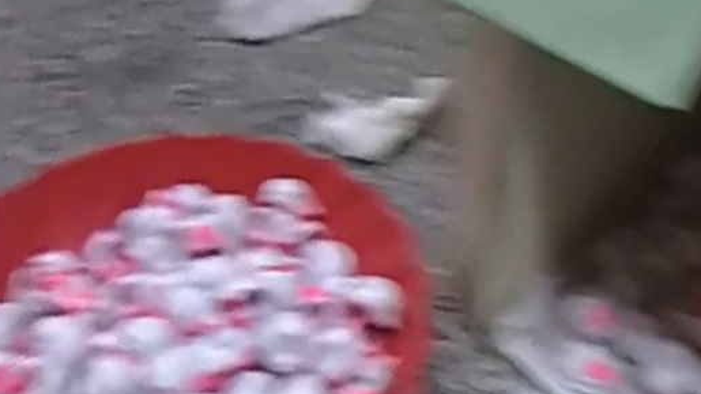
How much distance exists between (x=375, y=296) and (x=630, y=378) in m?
0.12

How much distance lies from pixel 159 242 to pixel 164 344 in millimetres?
92

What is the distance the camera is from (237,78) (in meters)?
0.62

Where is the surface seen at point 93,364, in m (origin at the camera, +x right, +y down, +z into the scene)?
(-0.107, 0.070, 0.356)

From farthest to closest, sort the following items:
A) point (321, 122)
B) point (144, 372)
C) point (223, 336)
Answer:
point (321, 122) → point (223, 336) → point (144, 372)

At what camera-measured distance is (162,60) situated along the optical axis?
0.65 meters

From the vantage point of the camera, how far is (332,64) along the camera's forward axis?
0.63 metres

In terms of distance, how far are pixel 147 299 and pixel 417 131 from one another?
0.705ft

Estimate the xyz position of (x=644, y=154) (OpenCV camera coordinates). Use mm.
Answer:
(161, -23, 454)

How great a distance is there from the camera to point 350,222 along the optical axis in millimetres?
453

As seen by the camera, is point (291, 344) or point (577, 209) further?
point (577, 209)

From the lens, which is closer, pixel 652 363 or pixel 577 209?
pixel 652 363

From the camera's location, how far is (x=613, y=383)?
1.199ft

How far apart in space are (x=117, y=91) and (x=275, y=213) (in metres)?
0.23

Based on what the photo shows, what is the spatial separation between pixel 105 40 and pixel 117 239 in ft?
0.89

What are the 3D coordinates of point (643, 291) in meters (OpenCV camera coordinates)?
(0.142, 0.046, 0.403)

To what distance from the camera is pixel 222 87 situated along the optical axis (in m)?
0.61

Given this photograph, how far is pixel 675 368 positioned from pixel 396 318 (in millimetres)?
129

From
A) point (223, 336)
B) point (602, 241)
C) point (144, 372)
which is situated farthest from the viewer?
point (602, 241)

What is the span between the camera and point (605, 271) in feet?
1.36

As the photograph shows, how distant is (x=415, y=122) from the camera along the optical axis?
53.2 cm

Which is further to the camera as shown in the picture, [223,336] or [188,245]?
[188,245]

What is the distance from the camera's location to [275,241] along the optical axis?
448 mm
